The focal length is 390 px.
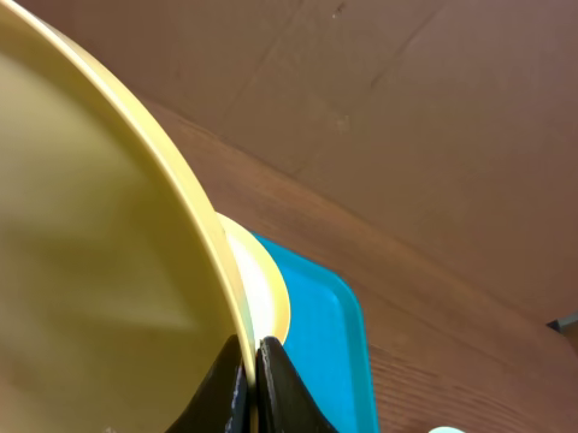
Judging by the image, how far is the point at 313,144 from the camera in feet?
1.984

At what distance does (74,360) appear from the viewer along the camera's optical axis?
0.112 meters

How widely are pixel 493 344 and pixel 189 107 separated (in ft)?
2.051

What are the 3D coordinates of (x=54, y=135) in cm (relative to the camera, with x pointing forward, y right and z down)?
(8.9, -5.7, -2.0)

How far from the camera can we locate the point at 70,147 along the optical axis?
0.090 m

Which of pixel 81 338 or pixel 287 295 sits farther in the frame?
pixel 287 295

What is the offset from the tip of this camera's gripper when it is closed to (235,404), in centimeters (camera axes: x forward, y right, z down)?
(-3.2, 0.1, -0.4)

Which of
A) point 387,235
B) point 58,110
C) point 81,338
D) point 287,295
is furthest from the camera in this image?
point 387,235

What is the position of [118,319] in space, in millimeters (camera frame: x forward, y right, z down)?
(103, -47, 28)

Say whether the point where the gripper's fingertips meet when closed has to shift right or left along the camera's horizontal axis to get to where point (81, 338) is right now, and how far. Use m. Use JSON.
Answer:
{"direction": "left", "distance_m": 0.051}

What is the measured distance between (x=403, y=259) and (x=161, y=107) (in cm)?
46.8

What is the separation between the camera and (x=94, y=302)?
10.3cm

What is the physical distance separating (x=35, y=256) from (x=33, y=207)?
15 mm

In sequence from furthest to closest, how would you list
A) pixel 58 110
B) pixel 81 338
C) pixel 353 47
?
pixel 353 47 > pixel 81 338 > pixel 58 110

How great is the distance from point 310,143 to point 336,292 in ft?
0.759

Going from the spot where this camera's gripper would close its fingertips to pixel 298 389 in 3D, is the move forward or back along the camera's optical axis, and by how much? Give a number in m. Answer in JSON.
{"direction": "back", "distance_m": 0.028}

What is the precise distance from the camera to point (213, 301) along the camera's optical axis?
0.305ft

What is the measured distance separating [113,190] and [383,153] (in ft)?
1.860

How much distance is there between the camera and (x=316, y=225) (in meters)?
0.593

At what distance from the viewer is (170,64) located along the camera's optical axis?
514mm

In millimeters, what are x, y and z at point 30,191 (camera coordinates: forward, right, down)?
(96, -68, -7)

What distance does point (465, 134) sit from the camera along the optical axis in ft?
1.967

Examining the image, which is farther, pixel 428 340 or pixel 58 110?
pixel 428 340

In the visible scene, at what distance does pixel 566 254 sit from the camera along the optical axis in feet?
2.530

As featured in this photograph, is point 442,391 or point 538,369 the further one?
point 538,369

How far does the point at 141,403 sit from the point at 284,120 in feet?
1.662

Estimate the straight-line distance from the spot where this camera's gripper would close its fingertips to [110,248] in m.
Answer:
0.045
